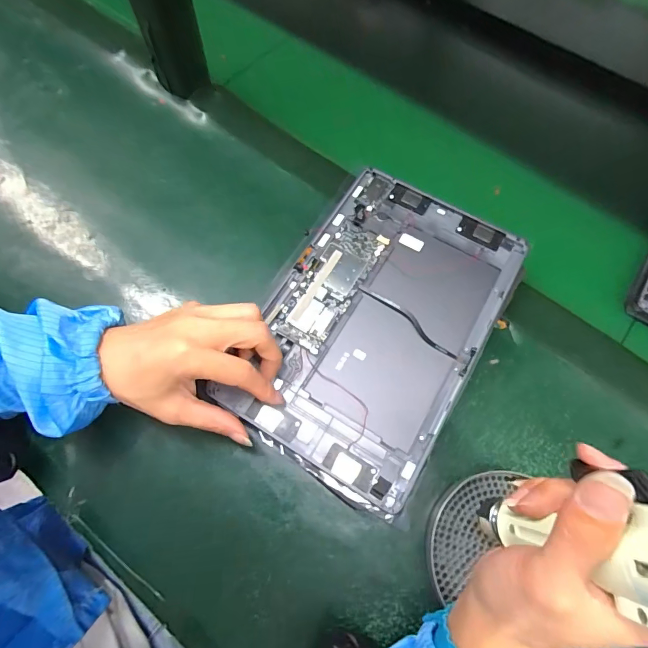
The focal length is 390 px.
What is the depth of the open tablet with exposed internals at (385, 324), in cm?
32.3
